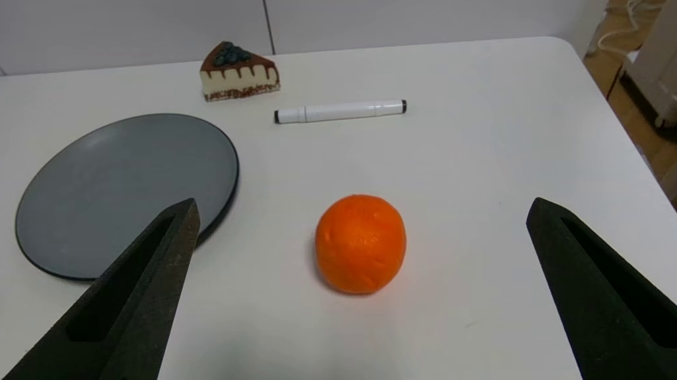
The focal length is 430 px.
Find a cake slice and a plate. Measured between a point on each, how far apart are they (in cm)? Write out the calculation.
Cake slice: pixel (239, 72), depth ~ 51.9 cm
Plate: pixel (127, 190), depth ~ 45.1 cm
Offset in the image plane ~ 18.3 cm
Depth offset = 51.9 - 45.1 = 6.8 cm
Straight-line distance = sqrt(offset in the image plane**2 + depth offset**2) = sqrt(18.3**2 + 6.8**2) = 19.5 cm
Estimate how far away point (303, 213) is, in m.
0.426
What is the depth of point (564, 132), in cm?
46.3
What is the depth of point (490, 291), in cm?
36.1
